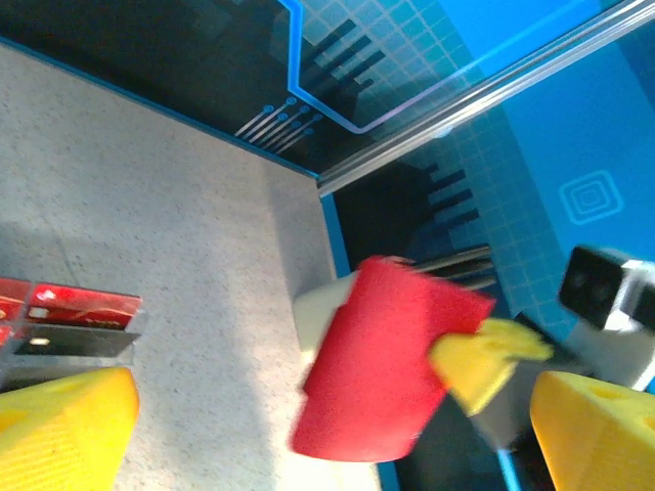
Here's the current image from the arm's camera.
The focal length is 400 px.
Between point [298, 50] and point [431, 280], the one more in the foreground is point [431, 280].
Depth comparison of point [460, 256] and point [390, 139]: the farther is point [390, 139].
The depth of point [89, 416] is 7.7 cm.
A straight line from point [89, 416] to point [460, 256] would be 58.6 cm long.
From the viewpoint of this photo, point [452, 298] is 20.0 cm away.
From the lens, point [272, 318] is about 65.1 cm away.
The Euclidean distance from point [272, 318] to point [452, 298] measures 48.5 cm.
